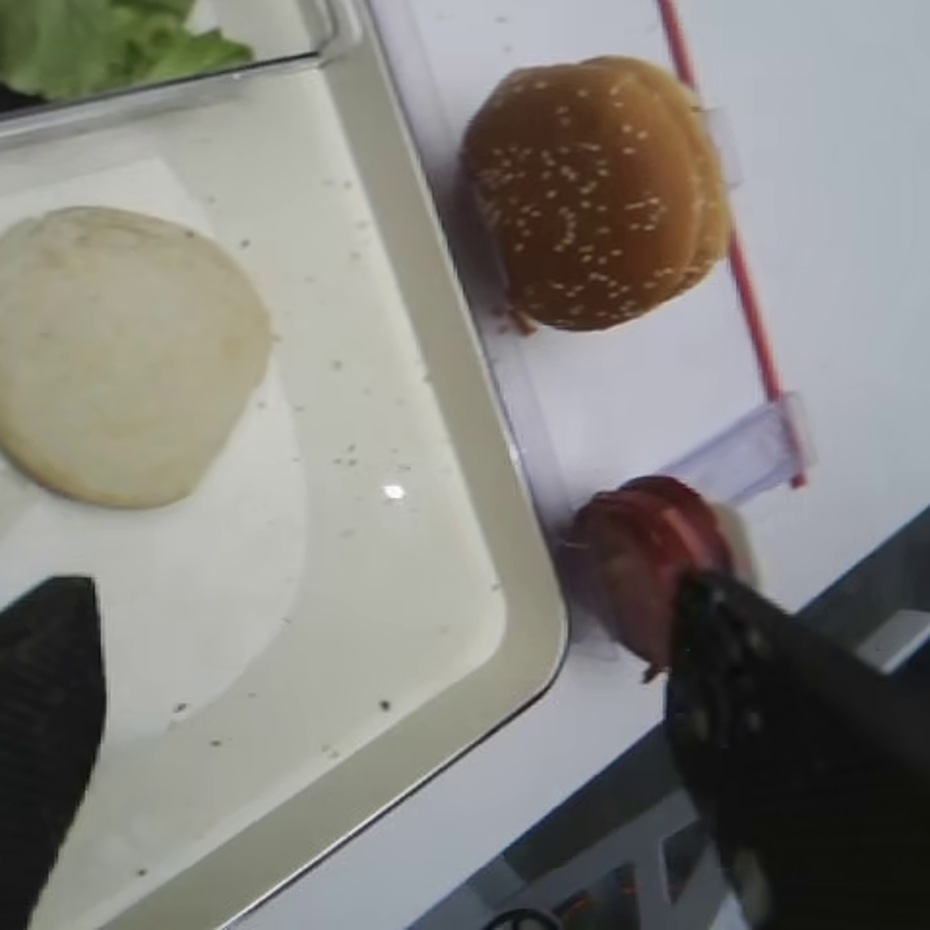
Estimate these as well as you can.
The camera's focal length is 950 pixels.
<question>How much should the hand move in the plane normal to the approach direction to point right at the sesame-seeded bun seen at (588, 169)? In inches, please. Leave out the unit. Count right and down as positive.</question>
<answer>2.5, -1.4</answer>
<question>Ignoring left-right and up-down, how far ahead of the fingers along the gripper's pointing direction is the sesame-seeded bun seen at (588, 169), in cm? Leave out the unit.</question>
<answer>19.7</answer>
